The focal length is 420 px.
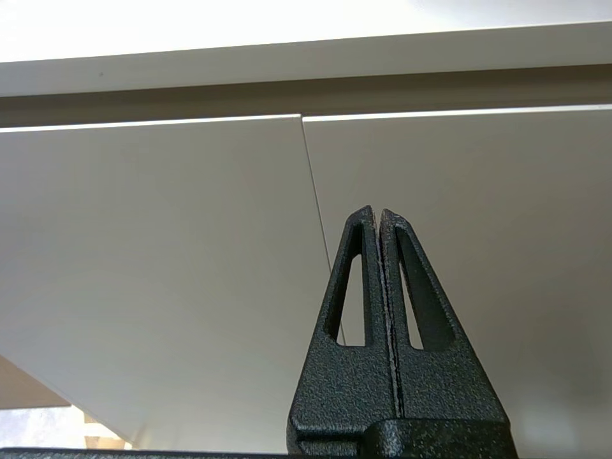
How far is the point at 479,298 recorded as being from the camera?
0.389 m

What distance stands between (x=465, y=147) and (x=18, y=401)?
58.05 inches

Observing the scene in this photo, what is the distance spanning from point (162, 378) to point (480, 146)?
0.554 metres

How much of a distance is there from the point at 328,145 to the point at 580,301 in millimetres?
289

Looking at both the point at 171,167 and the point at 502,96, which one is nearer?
the point at 502,96

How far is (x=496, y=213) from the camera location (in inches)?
12.27

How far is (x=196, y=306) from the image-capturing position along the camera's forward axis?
468 mm

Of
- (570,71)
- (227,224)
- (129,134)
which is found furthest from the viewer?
(227,224)

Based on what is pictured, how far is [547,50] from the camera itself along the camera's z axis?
0.229m

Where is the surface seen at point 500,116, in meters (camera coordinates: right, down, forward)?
(0.127, -0.074, 0.259)

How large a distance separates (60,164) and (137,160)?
0.216ft

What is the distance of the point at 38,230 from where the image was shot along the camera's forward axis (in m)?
0.409

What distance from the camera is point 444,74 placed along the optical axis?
0.257m

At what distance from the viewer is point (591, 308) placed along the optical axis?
376mm

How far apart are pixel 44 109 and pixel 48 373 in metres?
0.502

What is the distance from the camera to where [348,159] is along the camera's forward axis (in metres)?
0.299

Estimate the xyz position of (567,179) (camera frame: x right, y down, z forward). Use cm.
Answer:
(18.9, -3.6, 28.1)

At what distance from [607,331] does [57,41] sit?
21.65 inches

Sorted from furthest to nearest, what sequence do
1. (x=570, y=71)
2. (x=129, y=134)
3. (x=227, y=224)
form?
(x=227, y=224)
(x=129, y=134)
(x=570, y=71)

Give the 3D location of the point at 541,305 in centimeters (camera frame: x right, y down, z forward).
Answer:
(23.2, 7.5, 38.3)

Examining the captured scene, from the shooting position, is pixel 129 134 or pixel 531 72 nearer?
pixel 531 72

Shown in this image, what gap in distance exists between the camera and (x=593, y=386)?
1.565 feet

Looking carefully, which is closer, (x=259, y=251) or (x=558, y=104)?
(x=558, y=104)
